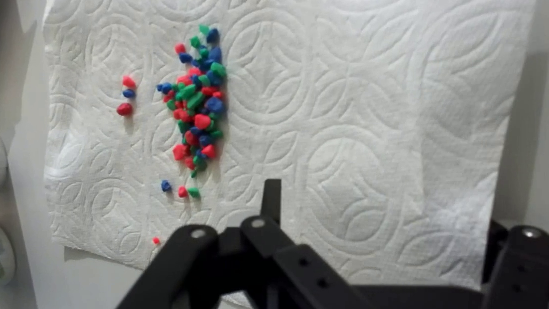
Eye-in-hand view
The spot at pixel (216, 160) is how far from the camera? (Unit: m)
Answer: 0.205m
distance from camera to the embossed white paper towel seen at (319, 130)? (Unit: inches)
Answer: 6.9in
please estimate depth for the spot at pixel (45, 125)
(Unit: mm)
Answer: 273mm
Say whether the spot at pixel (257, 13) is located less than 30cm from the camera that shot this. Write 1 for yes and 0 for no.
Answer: 1
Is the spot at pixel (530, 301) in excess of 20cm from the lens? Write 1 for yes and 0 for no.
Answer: 0
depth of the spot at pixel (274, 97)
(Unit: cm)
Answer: 18.5cm
